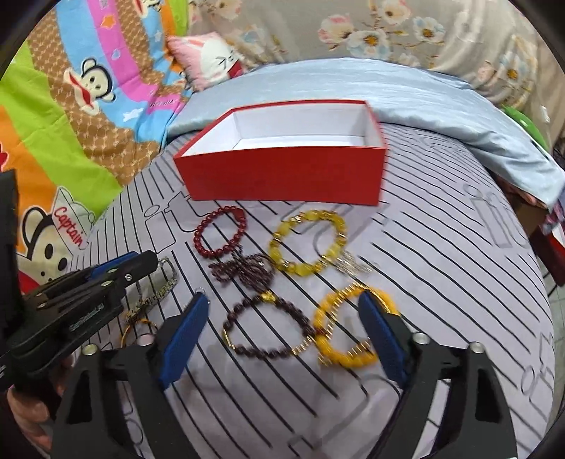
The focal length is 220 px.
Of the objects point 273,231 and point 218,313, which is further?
point 273,231

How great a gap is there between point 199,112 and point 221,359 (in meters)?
0.548

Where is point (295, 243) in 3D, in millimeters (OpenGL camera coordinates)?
(10, -5, -199)

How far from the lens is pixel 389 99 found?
382mm

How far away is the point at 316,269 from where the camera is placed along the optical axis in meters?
0.176

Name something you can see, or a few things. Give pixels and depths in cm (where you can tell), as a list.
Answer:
- red bead bracelet [219, 234]
- tangled purple bead string [243, 270]
- dark brown bead bracelet [263, 326]
- light blue sheet [423, 106]: 35.7 cm
- yellow bracelet [307, 245]
- orange bead bracelet [348, 326]

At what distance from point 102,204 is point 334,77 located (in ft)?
2.478

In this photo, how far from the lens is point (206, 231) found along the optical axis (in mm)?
226

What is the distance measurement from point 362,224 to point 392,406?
161 millimetres

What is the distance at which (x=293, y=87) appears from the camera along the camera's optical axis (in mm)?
500

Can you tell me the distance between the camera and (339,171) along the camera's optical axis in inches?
7.53

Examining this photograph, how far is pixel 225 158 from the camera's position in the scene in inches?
8.03

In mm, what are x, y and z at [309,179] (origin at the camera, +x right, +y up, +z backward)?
(25, 56, -206)

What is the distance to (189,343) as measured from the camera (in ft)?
0.269

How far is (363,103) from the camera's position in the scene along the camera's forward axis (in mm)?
278

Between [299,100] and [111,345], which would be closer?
[111,345]

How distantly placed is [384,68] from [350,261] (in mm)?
1026

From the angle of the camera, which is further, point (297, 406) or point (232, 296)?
point (232, 296)
